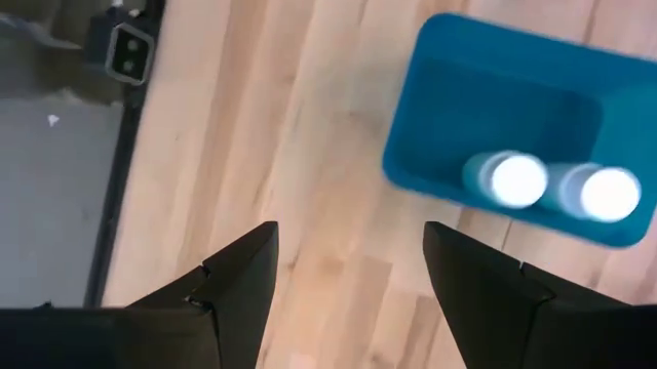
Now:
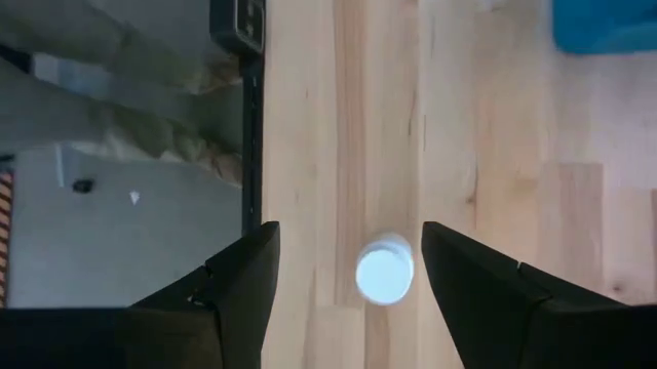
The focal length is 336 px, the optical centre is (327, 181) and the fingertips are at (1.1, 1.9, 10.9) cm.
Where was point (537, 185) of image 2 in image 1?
[342, 267]
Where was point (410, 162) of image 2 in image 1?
[251, 222]
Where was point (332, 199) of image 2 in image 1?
[180, 233]
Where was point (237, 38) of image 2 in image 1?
[106, 73]
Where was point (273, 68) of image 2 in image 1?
[152, 106]
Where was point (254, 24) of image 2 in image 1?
[135, 59]
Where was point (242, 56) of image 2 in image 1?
[121, 83]
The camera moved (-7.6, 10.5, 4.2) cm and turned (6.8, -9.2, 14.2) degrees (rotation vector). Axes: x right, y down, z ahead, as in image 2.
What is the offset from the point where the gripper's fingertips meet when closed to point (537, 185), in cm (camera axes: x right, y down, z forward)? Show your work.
Same point in image 1: (342, 267)
Lens distortion: small
Corrected for the turn = (342, 267) rotated by (-6.8, 9.2, -14.2) degrees = (425, 300)
Shift in y = 300 - 185 = 115 px
Pixels from centre = 300 - 181 = 119 px
Depth = (focal length * move down - pixels from centre * move ahead) / shift = (336 * 10.5 - 119 * 4.2) / 115 = (3528 - 499.8) / 115 = 3028.2 / 115 = 26.3 cm
Right of the camera ~ 16.7 cm
Down from the camera ~ 0.2 cm
From the fingertips = (right, down, depth) - fingertips = (16.7, 0.2, 26.3) - (1.1, 1.9, 10.9) = (15.6, -1.7, 15.4) cm
Between the fingers? no
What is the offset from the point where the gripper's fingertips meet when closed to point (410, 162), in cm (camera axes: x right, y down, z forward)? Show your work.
Same point in image 1: (251, 222)
Lens distortion: small
Corrected for the turn = (251, 222) rotated by (-6.8, 9.2, -14.2) degrees = (322, 273)
Shift in y = 273 - 162 = 111 px
Pixels from centre = 273 - 181 = 92 px
Depth = (focal length * move down - pixels from centre * move ahead) / shift = (336 * 10.5 - 92 * 4.2) / 111 = (3528 - 386.4) / 111 = 3141.6 / 111 = 28.3 cm
Right of the camera = (x - centre x) * depth / focal length = (410 - 327) * 28.3 / 336 = 7.0 cm
Down from the camera = (y - centre y) * depth / focal length = (162 - 181) * 28.3 / 336 = -1.6 cm
From the fingertips = (right, down, depth) - fingertips = (7.0, -1.6, 28.3) - (1.1, 1.9, 10.9) = (5.9, -3.5, 17.4) cm
Between the fingers? no
